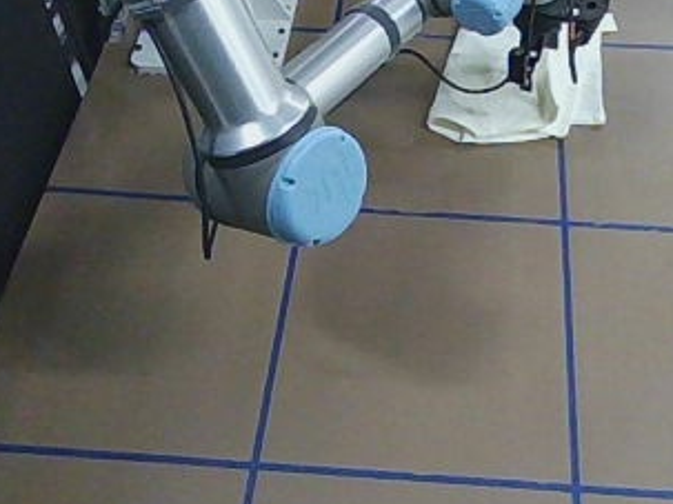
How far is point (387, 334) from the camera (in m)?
1.125
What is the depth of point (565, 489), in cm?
100.2
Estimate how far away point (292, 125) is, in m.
0.741
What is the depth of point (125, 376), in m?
1.087
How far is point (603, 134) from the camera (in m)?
1.342
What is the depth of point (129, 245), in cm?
120.6
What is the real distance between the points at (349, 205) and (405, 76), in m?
0.653
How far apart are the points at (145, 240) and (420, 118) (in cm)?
47.7
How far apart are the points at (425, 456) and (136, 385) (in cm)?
39.2
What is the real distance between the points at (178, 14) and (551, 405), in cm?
67.4
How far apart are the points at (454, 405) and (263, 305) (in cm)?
30.3
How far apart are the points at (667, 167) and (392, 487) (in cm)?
66.6
